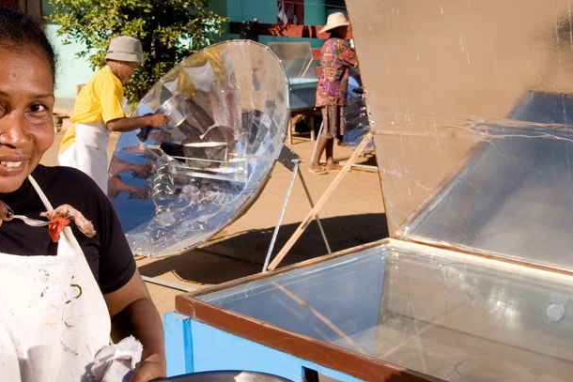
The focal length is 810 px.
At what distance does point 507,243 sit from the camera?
3.62 m

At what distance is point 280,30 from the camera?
40.9 feet

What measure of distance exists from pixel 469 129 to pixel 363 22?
2.24 ft

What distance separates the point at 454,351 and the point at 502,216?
0.80 m

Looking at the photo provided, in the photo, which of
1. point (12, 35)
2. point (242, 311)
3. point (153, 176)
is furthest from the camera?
point (153, 176)

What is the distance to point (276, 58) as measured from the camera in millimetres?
4927

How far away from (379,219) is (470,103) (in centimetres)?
390

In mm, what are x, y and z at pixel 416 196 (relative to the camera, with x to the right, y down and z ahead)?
(616, 26, 3876)

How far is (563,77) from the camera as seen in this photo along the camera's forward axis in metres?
3.25

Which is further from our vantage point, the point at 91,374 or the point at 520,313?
the point at 520,313

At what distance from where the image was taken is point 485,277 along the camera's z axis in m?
3.55

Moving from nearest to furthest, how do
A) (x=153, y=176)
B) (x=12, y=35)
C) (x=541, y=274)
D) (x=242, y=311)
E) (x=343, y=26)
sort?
(x=12, y=35)
(x=242, y=311)
(x=541, y=274)
(x=153, y=176)
(x=343, y=26)

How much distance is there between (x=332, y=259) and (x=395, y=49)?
994 millimetres

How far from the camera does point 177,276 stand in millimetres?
5847

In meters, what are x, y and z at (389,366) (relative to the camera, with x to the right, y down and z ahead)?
(0.28, 0.47, 2.21)

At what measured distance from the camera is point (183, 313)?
2.81 metres

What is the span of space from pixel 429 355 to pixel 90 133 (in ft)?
9.75

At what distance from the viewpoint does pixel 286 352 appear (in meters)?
2.48

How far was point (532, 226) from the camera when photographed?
355 centimetres

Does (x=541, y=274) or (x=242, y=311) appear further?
(x=541, y=274)

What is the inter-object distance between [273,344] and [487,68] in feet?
5.38

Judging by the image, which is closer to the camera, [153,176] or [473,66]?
[473,66]

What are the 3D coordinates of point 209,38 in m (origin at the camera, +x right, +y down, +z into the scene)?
(-1.13, -2.24, 11.94)
